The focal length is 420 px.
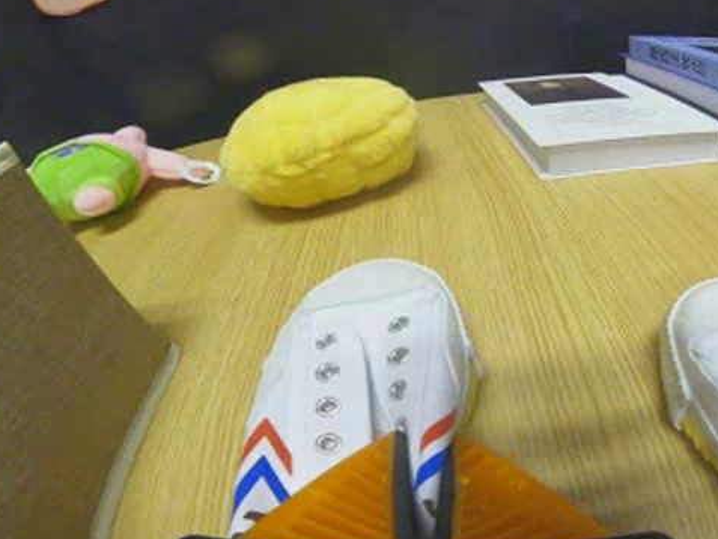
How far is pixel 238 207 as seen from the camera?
0.339 meters

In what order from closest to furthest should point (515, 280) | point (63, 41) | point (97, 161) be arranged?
point (515, 280) → point (97, 161) → point (63, 41)

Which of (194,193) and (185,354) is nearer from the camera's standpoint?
(185,354)

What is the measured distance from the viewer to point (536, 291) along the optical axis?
0.184 metres

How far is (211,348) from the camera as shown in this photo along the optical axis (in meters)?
0.213

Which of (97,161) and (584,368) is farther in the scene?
(97,161)

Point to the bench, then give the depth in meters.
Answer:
[623, 268], 0.178 meters

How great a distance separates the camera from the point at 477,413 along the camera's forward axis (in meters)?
0.146

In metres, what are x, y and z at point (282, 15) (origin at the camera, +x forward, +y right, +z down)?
(0.497, -0.114, -0.348)

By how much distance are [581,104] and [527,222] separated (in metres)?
0.153

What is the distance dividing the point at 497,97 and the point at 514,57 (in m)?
0.236

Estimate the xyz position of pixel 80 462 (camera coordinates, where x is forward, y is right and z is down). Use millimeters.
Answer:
(138, -118, 82)

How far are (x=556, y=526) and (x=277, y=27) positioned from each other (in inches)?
23.93

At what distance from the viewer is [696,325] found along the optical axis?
4.55 inches

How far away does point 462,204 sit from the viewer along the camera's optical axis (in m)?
0.258

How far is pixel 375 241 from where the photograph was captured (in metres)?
0.250

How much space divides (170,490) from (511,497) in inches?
5.40

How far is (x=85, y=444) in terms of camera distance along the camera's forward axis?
5.61 inches
